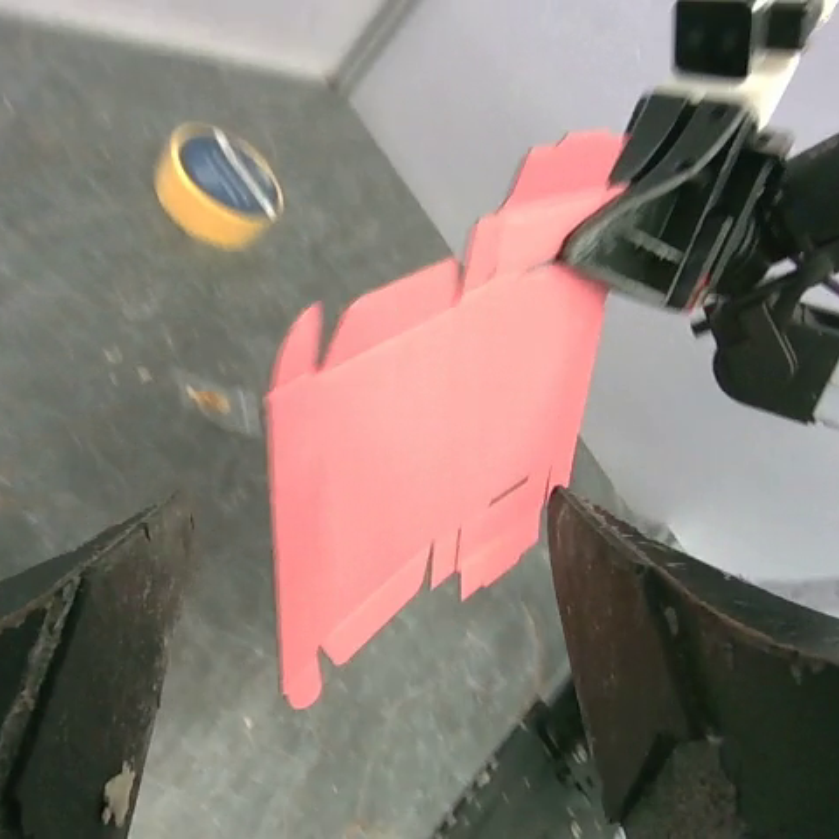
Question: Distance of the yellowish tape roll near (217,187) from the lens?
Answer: 557 millimeters, roughly.

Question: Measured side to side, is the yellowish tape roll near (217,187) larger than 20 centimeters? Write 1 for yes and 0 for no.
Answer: 0

